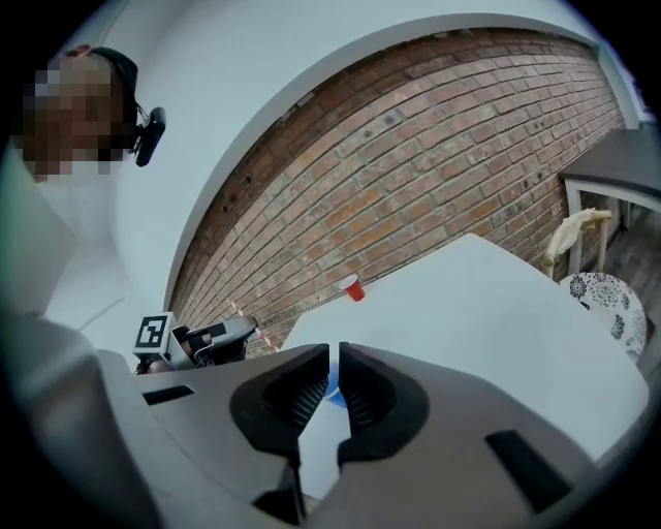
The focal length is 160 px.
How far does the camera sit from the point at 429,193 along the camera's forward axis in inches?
18.37

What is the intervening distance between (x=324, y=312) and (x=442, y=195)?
65.7cm

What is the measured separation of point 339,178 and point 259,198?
13.85 inches

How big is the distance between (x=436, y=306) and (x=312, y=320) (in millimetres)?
508

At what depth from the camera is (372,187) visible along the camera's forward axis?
0.504 meters

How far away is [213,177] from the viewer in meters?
0.475

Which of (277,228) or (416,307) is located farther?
(277,228)

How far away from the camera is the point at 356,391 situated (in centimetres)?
8.0

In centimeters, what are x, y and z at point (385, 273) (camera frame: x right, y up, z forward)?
(21.5, -3.6, 61.5)

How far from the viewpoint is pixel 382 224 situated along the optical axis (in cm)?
54.7

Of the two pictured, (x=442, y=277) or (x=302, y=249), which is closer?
(x=442, y=277)

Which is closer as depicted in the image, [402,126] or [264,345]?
[402,126]

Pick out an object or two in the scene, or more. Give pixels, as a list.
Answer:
- blue cup [328, 392]

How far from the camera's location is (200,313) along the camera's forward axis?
1.144m

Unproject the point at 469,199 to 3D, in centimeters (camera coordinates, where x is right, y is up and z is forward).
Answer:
(49.5, 23.4, 43.4)

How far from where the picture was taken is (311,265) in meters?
0.676

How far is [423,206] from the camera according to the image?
19.19 inches

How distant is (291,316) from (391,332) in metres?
0.624
